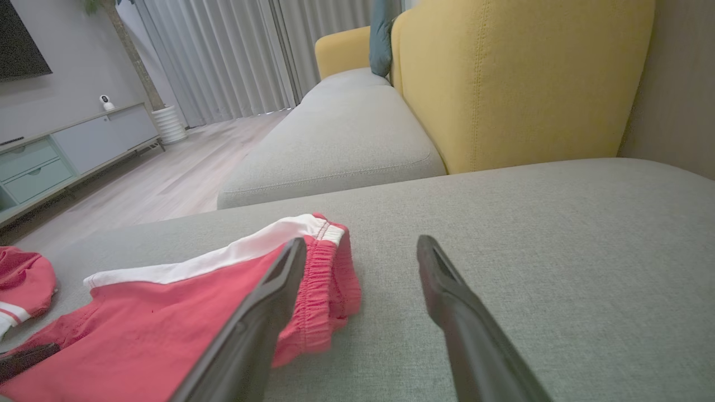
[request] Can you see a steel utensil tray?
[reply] no
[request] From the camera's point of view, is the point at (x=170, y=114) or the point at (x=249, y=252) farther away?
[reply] point at (x=170, y=114)
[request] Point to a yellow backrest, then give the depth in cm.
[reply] (x=520, y=73), 43.9 centimeters
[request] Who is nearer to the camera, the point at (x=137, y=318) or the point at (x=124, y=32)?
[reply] point at (x=137, y=318)
